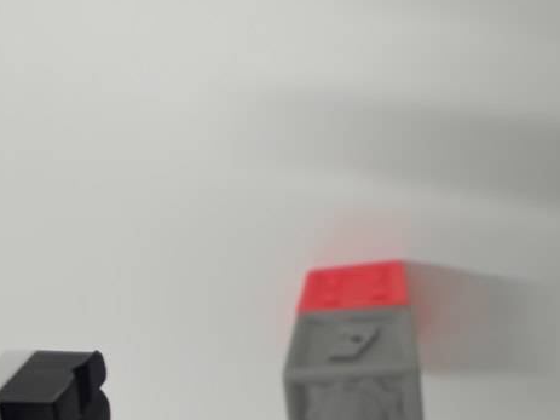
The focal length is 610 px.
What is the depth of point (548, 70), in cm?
31.0
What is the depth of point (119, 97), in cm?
31.9
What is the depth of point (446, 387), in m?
0.36
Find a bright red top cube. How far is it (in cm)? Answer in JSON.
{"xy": [379, 283], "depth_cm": 31.6}
